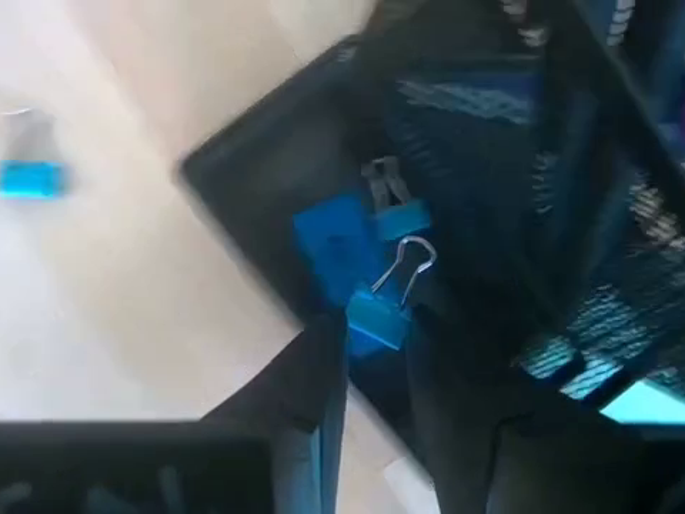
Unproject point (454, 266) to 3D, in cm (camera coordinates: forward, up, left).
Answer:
(13.4, -0.3, -3.2)

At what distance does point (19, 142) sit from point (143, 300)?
5.7cm

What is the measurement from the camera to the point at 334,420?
3.41 inches

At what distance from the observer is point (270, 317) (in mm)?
146

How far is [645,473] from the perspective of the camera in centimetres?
3.6

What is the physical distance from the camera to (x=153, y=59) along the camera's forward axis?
0.133 metres

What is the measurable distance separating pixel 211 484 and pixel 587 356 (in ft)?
0.380

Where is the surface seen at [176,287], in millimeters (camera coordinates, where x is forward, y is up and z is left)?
(141, -9, 51)

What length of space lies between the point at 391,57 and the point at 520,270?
2.52 inches

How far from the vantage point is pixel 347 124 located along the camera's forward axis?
130mm

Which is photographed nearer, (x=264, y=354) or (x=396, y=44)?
(x=396, y=44)

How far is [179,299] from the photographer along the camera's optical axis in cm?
14.2

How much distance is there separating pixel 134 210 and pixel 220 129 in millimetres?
35

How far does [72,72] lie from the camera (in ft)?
0.428

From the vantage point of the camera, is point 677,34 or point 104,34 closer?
point 677,34

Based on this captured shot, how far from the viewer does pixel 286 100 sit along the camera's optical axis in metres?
0.127

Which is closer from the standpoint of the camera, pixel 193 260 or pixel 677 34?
pixel 677 34
